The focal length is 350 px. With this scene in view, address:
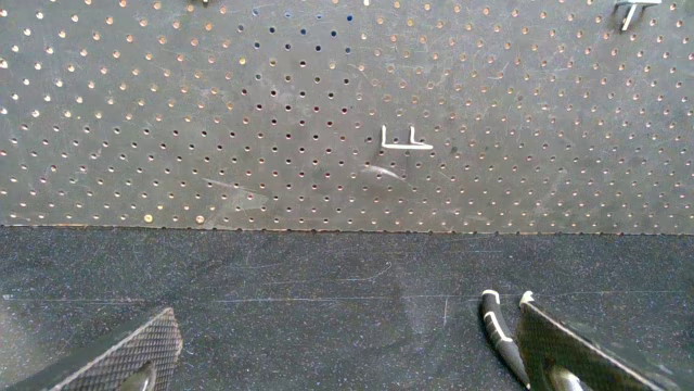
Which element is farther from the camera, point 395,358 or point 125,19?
point 125,19

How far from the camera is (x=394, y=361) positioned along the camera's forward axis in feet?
0.833

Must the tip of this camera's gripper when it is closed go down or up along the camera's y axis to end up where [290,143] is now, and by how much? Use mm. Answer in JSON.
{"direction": "up", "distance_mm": 86}

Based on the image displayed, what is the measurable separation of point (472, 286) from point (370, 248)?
4.03 inches

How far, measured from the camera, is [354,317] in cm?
28.4

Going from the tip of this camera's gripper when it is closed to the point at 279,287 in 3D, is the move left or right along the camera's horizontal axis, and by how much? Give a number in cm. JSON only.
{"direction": "left", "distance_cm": 5.3}

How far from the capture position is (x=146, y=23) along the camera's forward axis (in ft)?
0.930

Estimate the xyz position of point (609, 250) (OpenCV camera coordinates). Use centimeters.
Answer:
(29.7, 5.9, 38.2)

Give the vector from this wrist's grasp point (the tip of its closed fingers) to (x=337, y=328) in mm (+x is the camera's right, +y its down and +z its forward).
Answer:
(-1, 67, 178)

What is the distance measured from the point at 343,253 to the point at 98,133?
0.834 ft

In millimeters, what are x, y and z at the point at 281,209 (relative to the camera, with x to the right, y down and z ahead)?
(-60, 13, 366)

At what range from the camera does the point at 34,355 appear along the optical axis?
24.0 cm

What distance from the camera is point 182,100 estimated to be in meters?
0.312

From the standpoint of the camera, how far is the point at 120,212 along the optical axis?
1.167 ft

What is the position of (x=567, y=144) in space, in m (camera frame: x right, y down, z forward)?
(0.232, -0.052, 0.355)

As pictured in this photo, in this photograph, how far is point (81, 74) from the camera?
297mm

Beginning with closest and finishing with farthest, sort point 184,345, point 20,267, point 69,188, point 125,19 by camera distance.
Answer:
1. point 184,345
2. point 125,19
3. point 20,267
4. point 69,188

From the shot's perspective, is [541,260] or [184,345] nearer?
[184,345]

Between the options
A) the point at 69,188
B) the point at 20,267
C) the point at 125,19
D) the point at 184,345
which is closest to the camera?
the point at 184,345

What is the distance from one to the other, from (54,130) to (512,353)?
42.7cm

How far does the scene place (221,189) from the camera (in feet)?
1.154

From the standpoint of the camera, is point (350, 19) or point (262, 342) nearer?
point (262, 342)

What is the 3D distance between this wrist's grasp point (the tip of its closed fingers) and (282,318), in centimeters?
19.9

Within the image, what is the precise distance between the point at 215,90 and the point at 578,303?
375 millimetres

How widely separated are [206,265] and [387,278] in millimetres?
167

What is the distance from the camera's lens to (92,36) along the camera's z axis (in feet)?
0.935

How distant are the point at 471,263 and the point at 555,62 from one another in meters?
0.203
